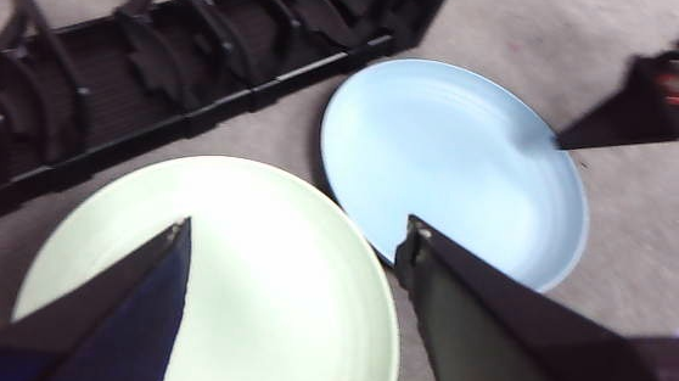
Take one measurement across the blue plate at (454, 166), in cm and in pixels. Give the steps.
True size ≈ 20.3 cm
Edges: (321, 146), (584, 193)
Size in the image = sqrt((584 - 321)^2 + (193 - 146)^2) = 267 px
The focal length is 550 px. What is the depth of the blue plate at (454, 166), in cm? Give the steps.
Distance from the camera = focal length * true size / size in the image = 550 * 20.3 / 267 = 41.8 cm
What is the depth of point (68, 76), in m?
0.305
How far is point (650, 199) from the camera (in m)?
0.458
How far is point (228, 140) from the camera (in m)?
0.395
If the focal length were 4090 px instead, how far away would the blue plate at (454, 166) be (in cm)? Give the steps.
Distance from the camera = focal length * true size / size in the image = 4090 * 20.3 / 267 = 311.0 cm
